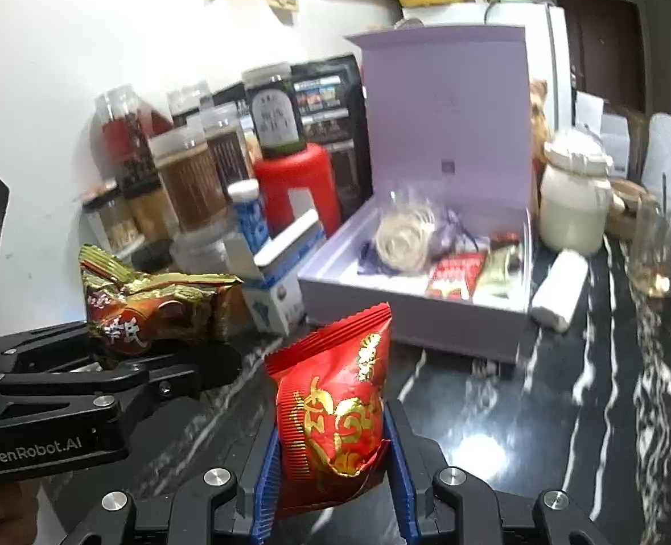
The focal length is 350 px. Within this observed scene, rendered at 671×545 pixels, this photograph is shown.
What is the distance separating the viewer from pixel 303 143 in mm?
407

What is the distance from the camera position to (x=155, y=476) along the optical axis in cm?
23.6

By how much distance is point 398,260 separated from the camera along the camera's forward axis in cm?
41.2

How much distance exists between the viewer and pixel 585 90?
2.55m

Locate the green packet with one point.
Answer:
(155, 307)

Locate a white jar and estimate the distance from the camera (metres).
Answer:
(573, 202), 0.349 metres

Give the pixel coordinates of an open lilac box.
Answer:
(399, 316)

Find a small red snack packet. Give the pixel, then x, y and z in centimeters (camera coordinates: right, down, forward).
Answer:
(337, 412), at (0.0, 3.9, 9.3)

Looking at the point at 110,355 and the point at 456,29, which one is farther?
the point at 456,29

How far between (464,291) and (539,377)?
11.8cm

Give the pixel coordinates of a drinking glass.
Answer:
[661, 253]

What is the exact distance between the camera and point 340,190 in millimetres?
519

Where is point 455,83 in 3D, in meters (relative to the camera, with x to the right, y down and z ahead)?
(0.151, -0.247, 0.386)

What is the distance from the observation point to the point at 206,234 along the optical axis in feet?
1.12

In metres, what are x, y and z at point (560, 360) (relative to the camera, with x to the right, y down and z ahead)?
(0.208, 0.074, 0.268)

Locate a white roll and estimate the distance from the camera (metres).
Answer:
(562,293), 0.313 metres

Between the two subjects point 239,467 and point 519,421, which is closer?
point 239,467

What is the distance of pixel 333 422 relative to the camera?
9.1 cm

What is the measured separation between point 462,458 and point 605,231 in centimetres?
45.6

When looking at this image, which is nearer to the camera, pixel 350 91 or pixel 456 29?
pixel 456 29

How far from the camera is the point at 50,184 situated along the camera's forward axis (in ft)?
1.10

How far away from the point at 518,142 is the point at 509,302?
20.6cm

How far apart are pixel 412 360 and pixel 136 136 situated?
1.410 ft
